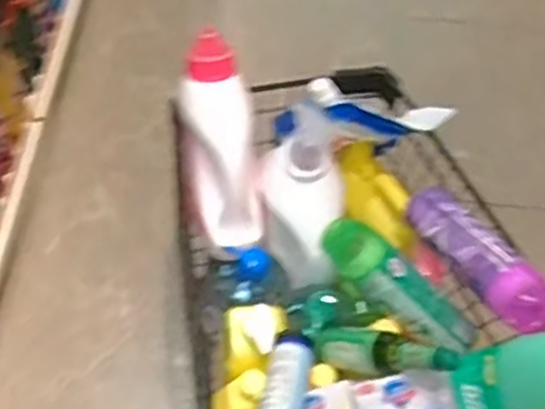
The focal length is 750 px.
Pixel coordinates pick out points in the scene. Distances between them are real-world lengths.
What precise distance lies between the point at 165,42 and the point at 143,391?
960 mm

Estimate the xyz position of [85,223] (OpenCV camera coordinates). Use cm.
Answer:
(-46.0, 4.6, 182.7)

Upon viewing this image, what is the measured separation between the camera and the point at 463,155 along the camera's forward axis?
186.0 centimetres

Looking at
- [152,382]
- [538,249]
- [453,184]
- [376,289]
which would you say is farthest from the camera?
[538,249]

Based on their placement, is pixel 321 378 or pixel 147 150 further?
pixel 147 150

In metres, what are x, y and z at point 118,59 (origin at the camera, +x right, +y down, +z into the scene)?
(-0.422, -0.397, 2.044)

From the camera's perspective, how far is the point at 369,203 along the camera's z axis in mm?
1005

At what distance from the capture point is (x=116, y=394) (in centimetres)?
154.2

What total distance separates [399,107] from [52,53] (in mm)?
1110

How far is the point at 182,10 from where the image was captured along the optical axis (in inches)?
86.89

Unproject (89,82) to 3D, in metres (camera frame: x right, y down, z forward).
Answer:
(-0.509, -0.338, 2.066)

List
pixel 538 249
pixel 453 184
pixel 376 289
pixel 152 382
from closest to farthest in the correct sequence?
1. pixel 376 289
2. pixel 453 184
3. pixel 152 382
4. pixel 538 249

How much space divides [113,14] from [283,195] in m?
1.21

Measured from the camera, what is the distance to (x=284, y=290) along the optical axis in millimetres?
992

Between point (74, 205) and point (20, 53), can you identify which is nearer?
point (20, 53)

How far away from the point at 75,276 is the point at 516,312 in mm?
1082

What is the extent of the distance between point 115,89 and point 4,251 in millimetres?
675

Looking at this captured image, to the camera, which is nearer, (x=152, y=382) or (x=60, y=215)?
(x=152, y=382)

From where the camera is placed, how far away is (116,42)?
2021 mm

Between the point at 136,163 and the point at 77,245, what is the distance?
0.823 ft

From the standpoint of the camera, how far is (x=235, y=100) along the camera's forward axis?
36.26 inches

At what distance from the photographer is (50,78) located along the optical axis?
183.5cm

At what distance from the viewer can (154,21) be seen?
201.4 centimetres
